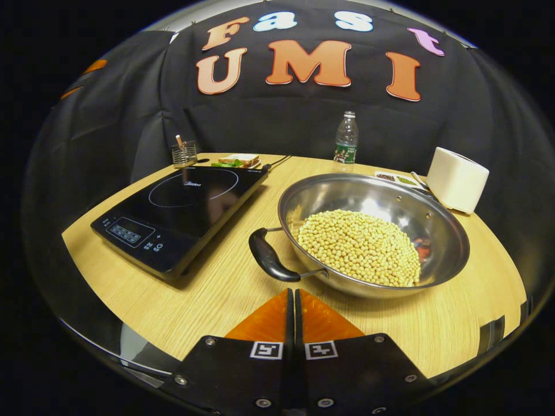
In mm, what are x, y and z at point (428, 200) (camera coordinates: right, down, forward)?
(269, -18, 250)

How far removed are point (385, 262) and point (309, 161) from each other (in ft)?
1.88

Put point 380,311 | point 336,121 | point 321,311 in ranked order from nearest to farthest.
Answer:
point 321,311 → point 380,311 → point 336,121

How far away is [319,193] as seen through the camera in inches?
12.74

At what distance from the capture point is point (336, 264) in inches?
8.67

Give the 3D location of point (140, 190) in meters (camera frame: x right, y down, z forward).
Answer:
(-0.331, -0.049, 0.352)

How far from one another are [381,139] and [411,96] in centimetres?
30.0

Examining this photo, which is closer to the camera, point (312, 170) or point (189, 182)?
point (189, 182)

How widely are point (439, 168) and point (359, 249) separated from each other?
44.7cm

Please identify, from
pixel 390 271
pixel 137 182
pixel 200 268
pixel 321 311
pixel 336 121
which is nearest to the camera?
pixel 321 311

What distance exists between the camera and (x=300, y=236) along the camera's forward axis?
27.0 cm

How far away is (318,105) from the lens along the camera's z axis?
655 millimetres

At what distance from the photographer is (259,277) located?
0.733 ft

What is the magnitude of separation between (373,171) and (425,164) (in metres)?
0.34

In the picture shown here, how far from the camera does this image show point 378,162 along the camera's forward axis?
72.4cm

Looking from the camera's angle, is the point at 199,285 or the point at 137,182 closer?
the point at 199,285

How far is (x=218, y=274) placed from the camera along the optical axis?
0.23 m

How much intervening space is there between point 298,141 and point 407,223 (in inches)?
25.30

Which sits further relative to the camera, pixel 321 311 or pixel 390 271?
pixel 390 271

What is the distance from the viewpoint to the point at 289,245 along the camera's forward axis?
275 mm

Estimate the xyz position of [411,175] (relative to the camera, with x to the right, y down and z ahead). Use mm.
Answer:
(552, -161, 611)

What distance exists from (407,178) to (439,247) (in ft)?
1.42

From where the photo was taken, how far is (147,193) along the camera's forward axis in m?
0.34
